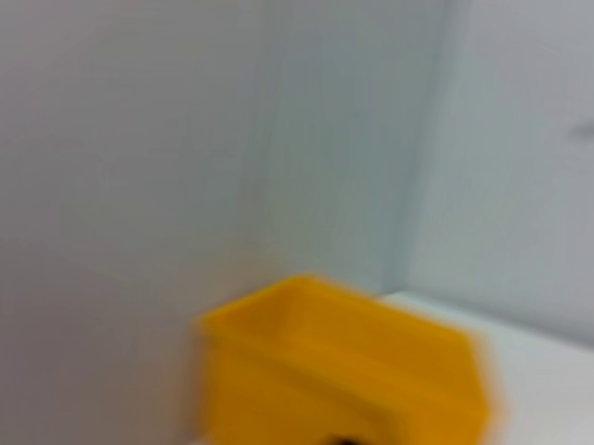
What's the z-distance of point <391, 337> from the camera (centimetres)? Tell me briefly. Point <391, 337> appears at a camera distance of 50.2cm.
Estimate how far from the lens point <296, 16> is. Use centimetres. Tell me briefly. In this image, the depth of point <296, 16> is roughly 47.0cm.
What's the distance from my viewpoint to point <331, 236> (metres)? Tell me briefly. From the viewpoint of this photo, point <331, 236> is 0.643m away.
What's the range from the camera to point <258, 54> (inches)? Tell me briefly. The depth of point <258, 54> is 17.3in.
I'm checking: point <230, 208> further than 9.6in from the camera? Yes.
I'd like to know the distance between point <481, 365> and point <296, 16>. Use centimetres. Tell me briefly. Straight-line distance, point <481, 365> to point <296, 16>: 32.5cm.
